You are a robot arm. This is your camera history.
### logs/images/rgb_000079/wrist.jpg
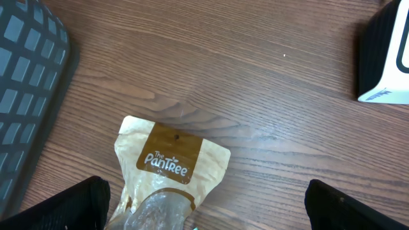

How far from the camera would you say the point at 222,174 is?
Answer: 275 mm
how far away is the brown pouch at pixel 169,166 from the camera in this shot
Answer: 250 mm
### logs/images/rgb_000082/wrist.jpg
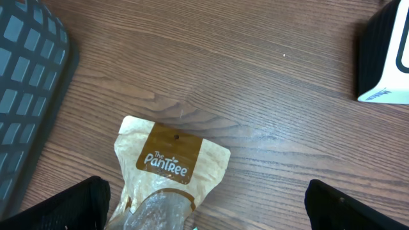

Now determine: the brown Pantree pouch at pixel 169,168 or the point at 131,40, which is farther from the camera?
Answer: the point at 131,40
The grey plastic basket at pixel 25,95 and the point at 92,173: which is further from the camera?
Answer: the point at 92,173
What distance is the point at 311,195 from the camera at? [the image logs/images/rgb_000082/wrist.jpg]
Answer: 91 mm
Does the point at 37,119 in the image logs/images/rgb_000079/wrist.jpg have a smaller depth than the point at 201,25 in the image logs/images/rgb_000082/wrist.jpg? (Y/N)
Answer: Y
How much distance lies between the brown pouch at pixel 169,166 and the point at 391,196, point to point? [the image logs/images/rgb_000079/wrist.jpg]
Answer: 298 mm
